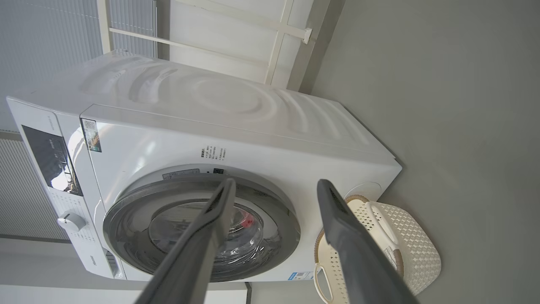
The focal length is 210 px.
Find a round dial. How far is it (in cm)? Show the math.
Pixel: (70, 220)
Edges: (63, 213), (79, 230)
Span in pixels = sqrt((79 - 63)^2 + (230 - 213)^2) = 23 px
Real span: about 5.6 cm
Depth = focal length * real span / span in pixels = 210 * 5.6 / 23 = 51.1 cm
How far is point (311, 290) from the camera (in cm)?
94.4
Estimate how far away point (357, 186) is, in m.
0.548
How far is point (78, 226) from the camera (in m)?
0.502
